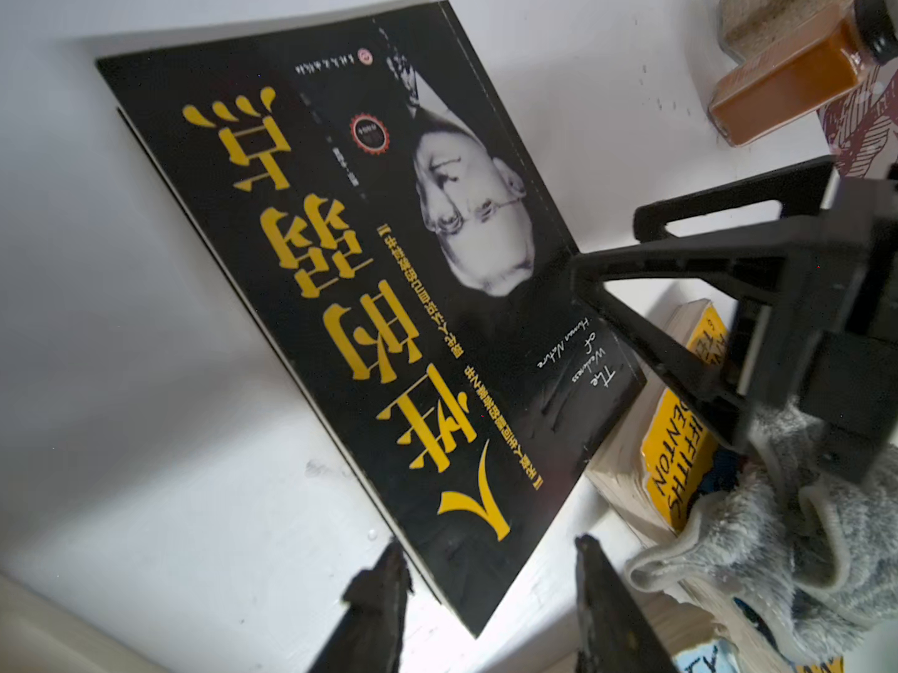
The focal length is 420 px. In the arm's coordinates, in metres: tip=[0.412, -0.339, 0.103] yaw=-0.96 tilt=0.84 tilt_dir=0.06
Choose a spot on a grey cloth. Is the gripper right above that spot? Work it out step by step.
Grey cloth: at (800, 536)
Going straight down, the gripper lands at: (390, 505)
Gap right in the image ≈ 0.191 m
Gap up in the image ≈ -0.025 m
Image right, in the arm's axes = (cos(yaw), sin(yaw)) = (cos(-0.96), sin(-0.96)) = (0.574, -0.819)
Image up, in the arm's axes = (-sin(yaw), cos(yaw)) = (0.819, 0.574)
Move = gap right × image right + gap up × image up = 0.191 × (0.574, -0.819) + (-0.025) × (0.819, 0.574) = (0.089, -0.171) m
Goal = tip + move = (0.412, -0.339) + (0.089, -0.171) = (0.501, -0.510) m
Distance to move = √(0.089² + (-0.171)²) = 0.193 m
Lined up (within 0.02 m)? 0.193 ≥ 0.02, so no
